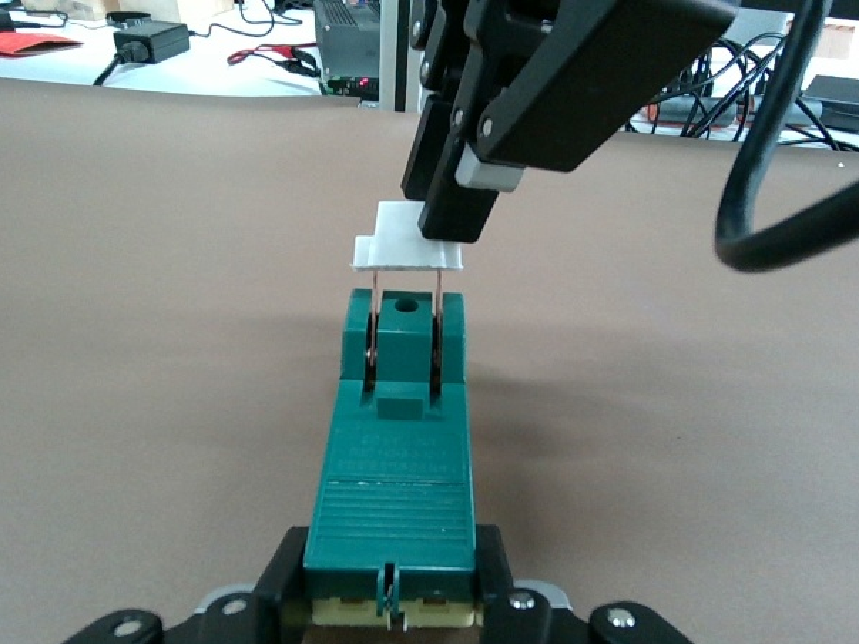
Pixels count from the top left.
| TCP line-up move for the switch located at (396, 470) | 0.1 cm to the right, 2.9 cm up |
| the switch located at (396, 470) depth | 15.4 cm |
